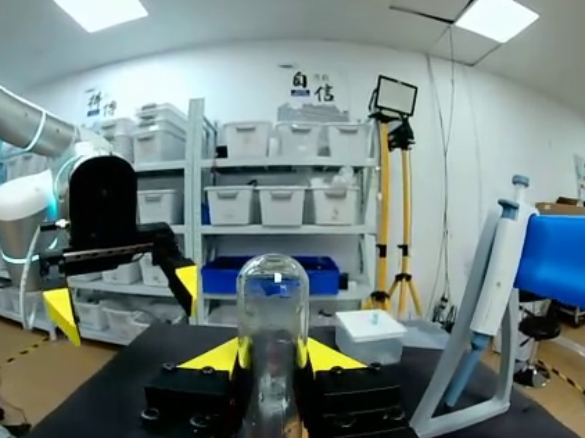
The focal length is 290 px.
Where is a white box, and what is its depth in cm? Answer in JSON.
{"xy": [230, 203], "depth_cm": 173.6}
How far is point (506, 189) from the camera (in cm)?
225.7
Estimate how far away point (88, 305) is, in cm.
189.5
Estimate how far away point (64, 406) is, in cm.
28.5
